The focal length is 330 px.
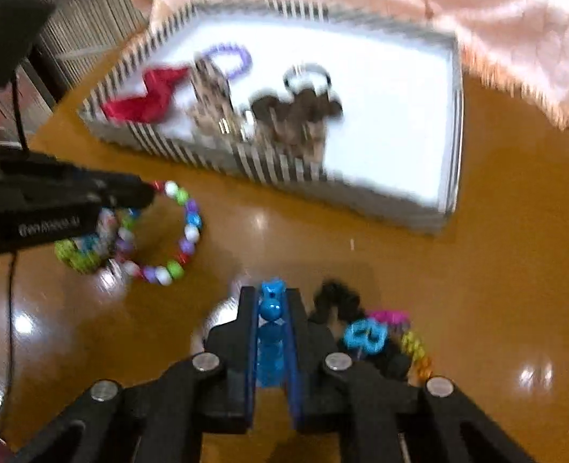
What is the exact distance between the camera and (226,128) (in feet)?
0.797

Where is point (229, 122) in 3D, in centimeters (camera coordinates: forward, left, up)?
(24.6, 4.3, 8.5)

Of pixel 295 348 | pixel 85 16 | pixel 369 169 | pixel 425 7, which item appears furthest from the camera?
pixel 85 16

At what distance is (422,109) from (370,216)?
0.417 feet

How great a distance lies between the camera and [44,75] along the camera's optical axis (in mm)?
989

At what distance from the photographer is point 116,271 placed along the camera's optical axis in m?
0.220

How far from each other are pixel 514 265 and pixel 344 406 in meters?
0.201

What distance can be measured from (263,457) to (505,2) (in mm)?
467

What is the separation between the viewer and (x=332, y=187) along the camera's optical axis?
0.208m

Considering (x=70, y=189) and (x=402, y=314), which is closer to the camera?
(x=70, y=189)

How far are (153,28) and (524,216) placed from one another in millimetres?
461

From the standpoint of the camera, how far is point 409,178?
23.4 centimetres

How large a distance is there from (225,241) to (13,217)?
148 millimetres

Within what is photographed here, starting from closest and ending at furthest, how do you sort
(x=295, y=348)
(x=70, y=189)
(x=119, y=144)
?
(x=295, y=348)
(x=70, y=189)
(x=119, y=144)

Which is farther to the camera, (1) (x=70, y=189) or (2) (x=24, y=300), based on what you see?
(2) (x=24, y=300)

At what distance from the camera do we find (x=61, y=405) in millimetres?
172

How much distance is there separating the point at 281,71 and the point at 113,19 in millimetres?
857

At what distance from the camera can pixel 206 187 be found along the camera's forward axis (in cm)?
24.9

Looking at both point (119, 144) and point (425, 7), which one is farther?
point (425, 7)

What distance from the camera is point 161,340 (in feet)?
0.638

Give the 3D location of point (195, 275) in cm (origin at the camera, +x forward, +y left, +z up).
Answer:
(21.5, 6.0, -3.0)

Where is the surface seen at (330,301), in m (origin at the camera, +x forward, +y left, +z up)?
(0.193, -0.027, -0.042)

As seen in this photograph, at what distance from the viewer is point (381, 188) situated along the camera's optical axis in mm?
191
